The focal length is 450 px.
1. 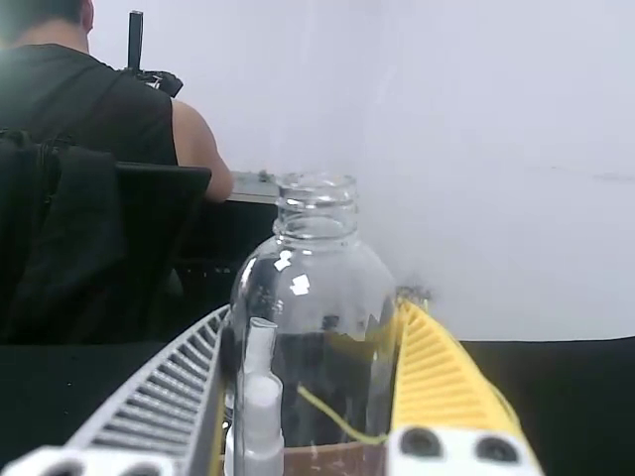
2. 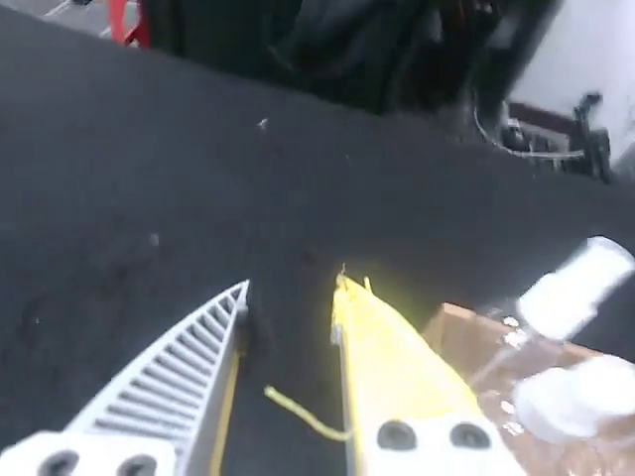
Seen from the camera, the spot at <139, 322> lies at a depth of 28.8 cm.
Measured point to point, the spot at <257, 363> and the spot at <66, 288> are 13.5 cm apart.
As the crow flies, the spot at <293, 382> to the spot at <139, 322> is 10.5 cm.
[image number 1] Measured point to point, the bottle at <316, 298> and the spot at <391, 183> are 144.8 cm apart.
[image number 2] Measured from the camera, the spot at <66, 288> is 29.6 cm away.
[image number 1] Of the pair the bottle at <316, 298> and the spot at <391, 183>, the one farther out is the spot at <391, 183>.
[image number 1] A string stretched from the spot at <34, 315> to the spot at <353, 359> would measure 51.2 cm.
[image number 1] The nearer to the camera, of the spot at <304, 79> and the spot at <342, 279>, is the spot at <342, 279>.
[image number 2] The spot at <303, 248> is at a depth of 34.5 cm.
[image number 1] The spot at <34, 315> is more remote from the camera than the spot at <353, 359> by 39.8 cm.
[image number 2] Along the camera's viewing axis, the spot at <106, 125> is 41.7 cm out.
